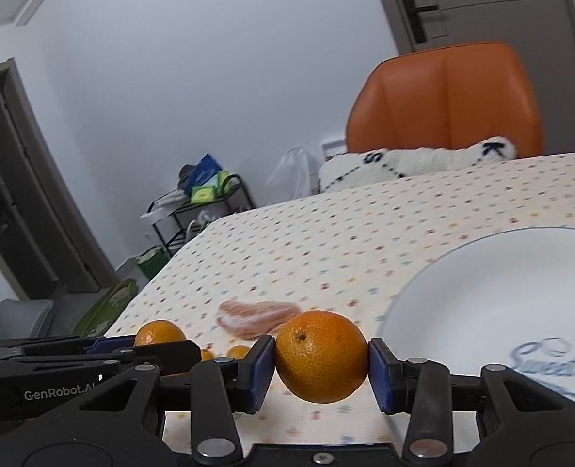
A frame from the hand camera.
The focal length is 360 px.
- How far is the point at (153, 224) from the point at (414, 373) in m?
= 2.23
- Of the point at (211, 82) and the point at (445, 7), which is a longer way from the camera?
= point at (211, 82)
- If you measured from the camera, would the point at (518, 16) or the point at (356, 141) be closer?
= point at (356, 141)
